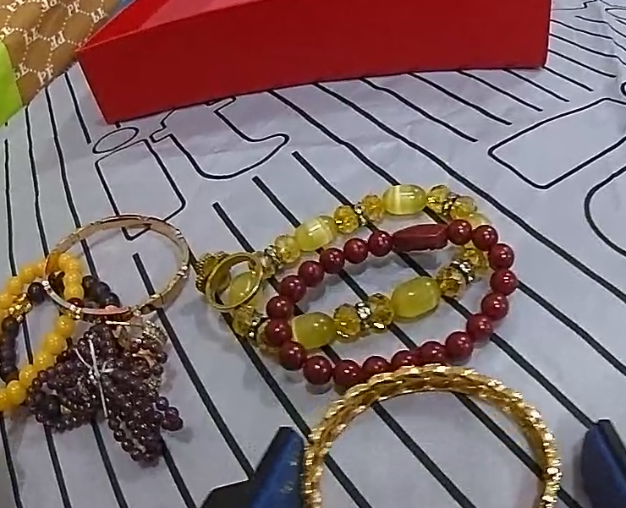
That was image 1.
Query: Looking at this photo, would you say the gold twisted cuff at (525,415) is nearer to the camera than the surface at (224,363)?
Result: yes
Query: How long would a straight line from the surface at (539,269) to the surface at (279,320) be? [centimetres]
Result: 7.7
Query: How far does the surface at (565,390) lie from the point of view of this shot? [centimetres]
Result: 11.8
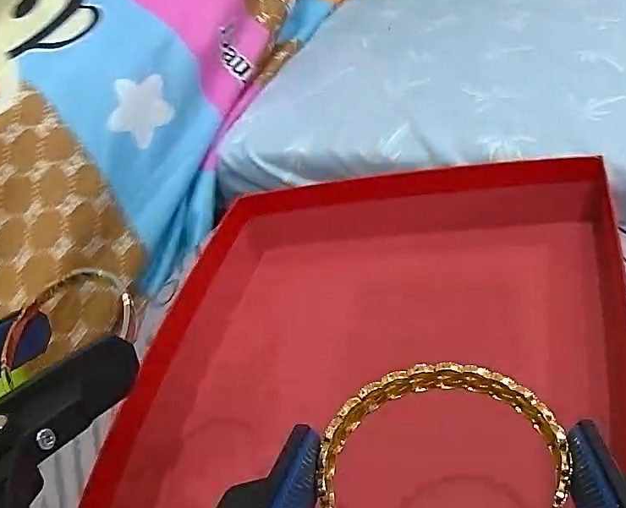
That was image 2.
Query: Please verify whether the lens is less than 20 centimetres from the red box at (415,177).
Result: no
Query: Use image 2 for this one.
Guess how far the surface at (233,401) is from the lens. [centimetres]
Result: 29.0
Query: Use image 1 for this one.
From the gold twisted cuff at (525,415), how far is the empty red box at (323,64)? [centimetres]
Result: 19.4
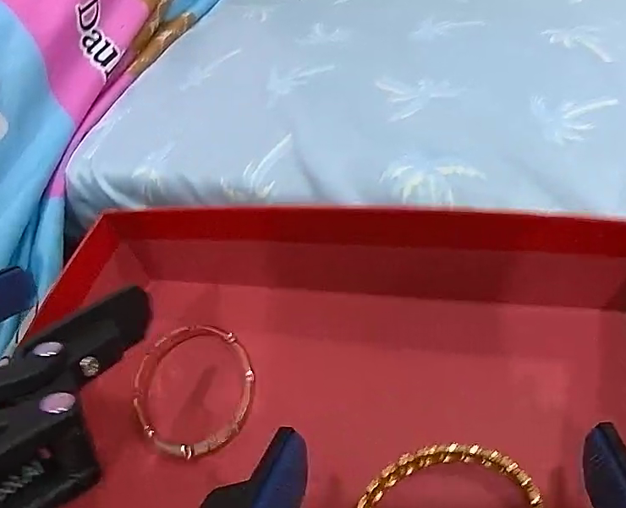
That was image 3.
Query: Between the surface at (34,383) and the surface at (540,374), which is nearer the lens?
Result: surface at (34,383)
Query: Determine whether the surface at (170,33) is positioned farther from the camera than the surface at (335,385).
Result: yes
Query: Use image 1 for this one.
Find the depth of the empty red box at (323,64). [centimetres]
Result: 24.7
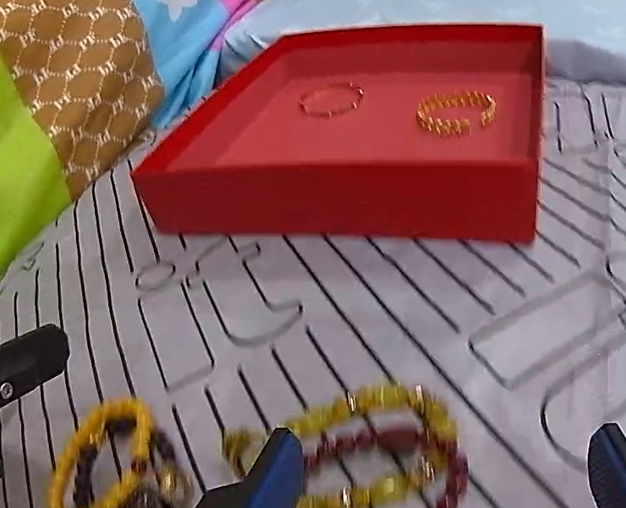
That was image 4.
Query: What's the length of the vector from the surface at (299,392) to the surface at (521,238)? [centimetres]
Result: 13.4
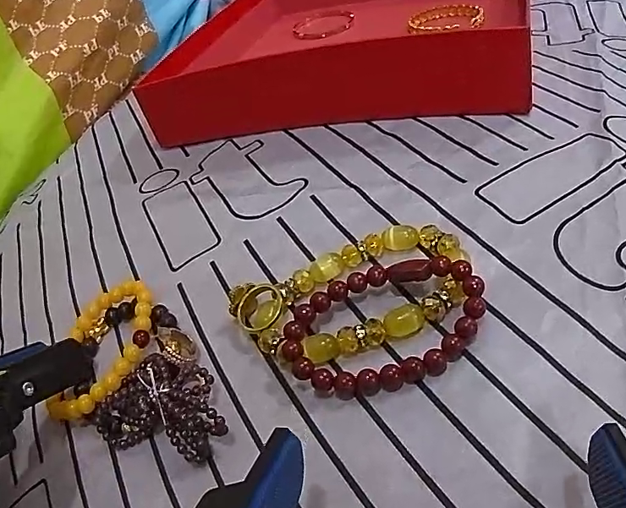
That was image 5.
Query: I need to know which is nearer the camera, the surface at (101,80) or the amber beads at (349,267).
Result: amber beads at (349,267)
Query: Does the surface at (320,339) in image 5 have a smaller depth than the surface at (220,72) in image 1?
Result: yes
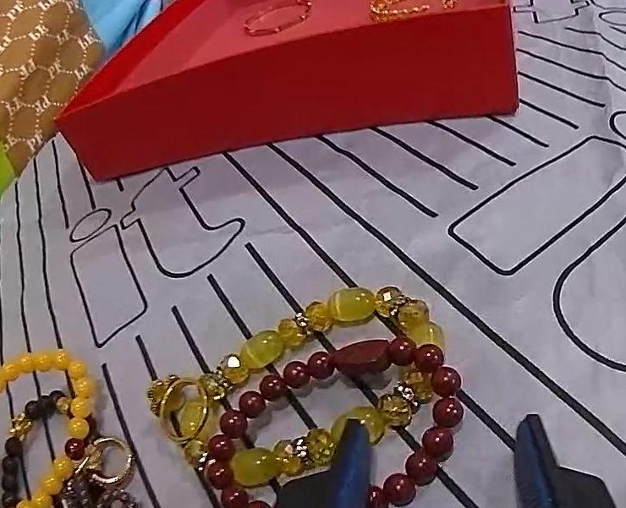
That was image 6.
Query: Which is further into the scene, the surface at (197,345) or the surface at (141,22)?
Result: surface at (141,22)
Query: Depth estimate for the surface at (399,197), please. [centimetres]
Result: 19.0
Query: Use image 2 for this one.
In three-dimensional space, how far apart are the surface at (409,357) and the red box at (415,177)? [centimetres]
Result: 11.1
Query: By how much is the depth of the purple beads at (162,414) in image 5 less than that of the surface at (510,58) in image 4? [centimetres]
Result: 23.1
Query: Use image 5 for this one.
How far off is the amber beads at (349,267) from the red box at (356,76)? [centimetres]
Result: 11.5
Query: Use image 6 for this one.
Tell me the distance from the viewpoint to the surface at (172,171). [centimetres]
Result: 26.8
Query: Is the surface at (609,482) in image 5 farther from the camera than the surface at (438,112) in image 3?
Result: no
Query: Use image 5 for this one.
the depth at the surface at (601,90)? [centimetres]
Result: 25.4
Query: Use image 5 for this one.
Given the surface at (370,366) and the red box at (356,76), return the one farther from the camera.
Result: red box at (356,76)
